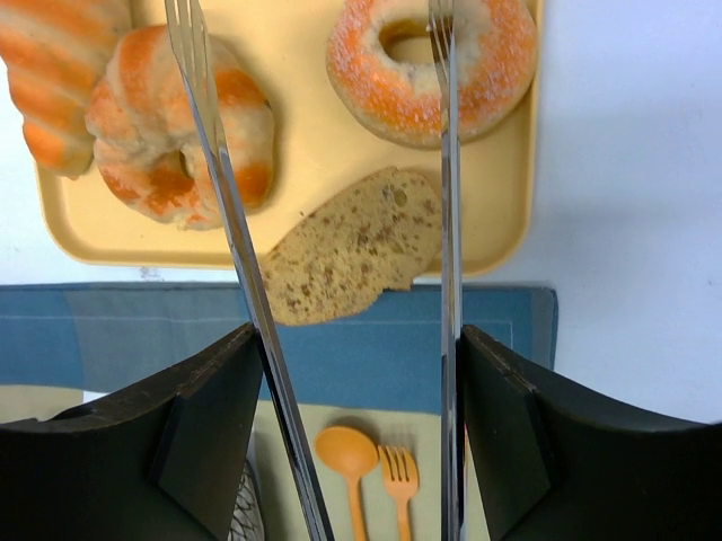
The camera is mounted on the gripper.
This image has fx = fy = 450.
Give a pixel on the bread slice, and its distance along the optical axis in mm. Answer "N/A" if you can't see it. column 349, row 242, 223 millimeters
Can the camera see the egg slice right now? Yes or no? no
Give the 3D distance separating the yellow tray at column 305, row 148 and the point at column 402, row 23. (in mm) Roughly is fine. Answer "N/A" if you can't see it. around 84 millimeters
